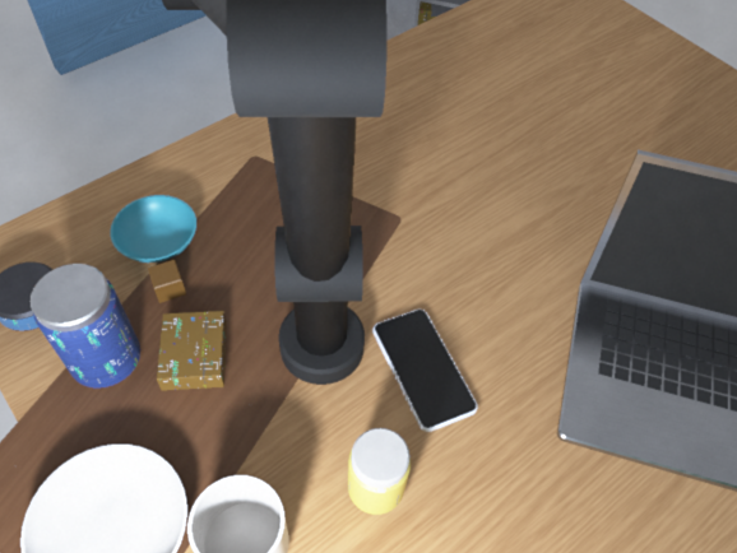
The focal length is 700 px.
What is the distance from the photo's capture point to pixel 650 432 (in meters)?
0.79

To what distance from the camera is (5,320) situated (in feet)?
2.71

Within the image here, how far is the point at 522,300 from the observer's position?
90.3cm

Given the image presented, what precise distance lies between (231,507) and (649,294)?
0.57 meters

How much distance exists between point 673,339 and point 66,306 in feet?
2.31

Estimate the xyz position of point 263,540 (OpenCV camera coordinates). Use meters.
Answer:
(-0.108, 0.273, 0.714)

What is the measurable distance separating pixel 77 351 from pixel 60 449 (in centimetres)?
12.2

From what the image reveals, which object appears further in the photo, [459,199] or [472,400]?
[459,199]

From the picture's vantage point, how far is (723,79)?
117.4cm

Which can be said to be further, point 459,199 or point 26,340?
point 459,199

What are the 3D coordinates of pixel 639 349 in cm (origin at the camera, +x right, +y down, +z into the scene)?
(33.0, 8.9, 85.2)

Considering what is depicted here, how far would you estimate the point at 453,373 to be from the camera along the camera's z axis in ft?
2.72

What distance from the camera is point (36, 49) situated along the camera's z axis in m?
2.29

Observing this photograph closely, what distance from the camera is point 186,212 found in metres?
0.94

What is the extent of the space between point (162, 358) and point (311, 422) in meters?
0.19

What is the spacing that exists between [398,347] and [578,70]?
2.057ft

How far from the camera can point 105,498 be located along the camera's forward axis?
0.73 metres

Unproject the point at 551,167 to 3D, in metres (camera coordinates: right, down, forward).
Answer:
(0.273, -0.163, 1.042)

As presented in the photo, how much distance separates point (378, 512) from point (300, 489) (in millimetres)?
88

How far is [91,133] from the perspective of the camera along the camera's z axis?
2.08 metres
